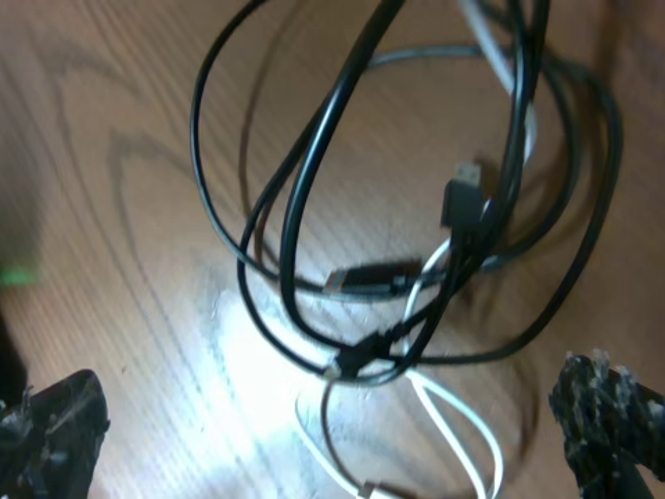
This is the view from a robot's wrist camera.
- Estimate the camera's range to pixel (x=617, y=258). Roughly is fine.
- 19 centimeters
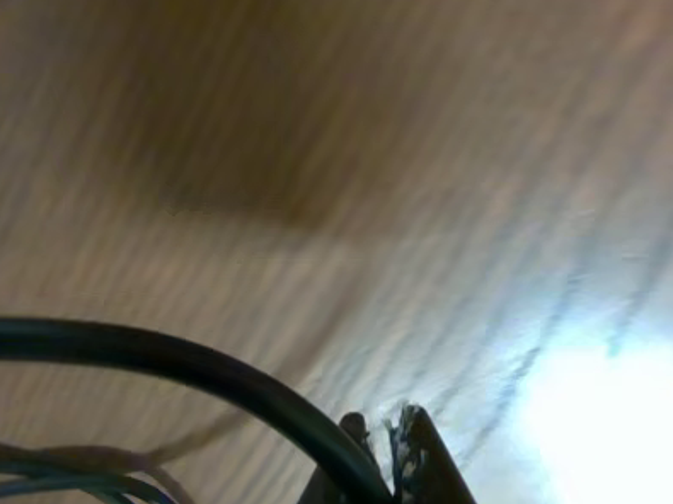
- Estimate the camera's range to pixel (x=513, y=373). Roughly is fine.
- 14 centimeters
